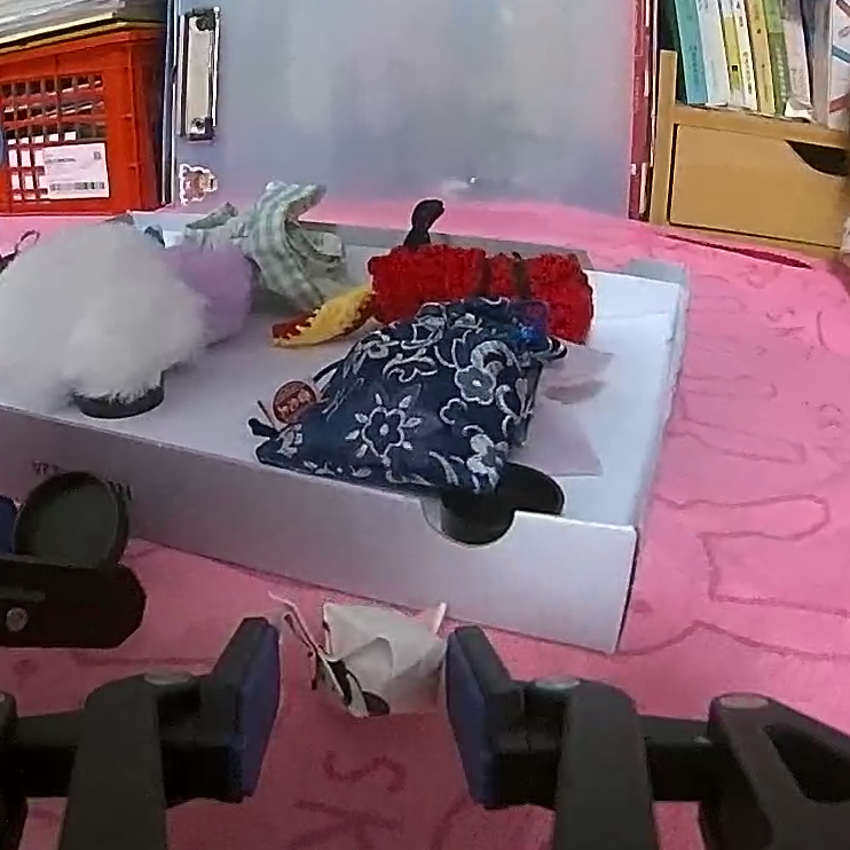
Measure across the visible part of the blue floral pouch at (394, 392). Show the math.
Actual size ≈ 8.1 cm
Opposite edges: (281, 388), (535, 398)
Size in the image = √((535 − 281)² + (398 − 388)²) = 254 px
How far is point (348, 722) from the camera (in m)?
0.173
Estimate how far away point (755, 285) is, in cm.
43.9
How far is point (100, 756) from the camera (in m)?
0.075
